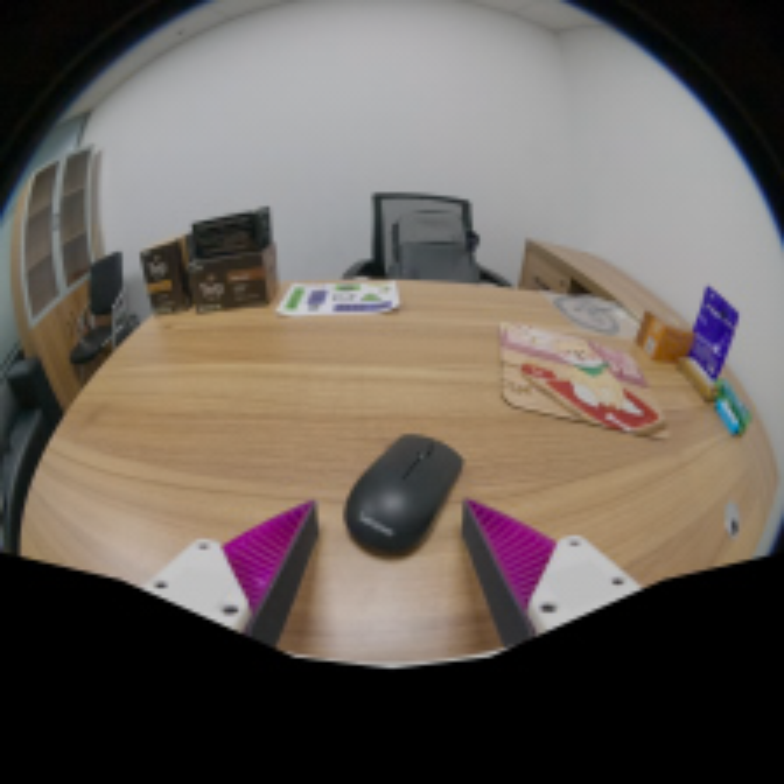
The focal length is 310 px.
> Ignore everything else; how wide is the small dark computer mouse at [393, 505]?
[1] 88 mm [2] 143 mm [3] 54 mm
[3] 54 mm
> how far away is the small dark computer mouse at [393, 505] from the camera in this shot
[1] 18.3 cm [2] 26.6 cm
[1] 18.3 cm
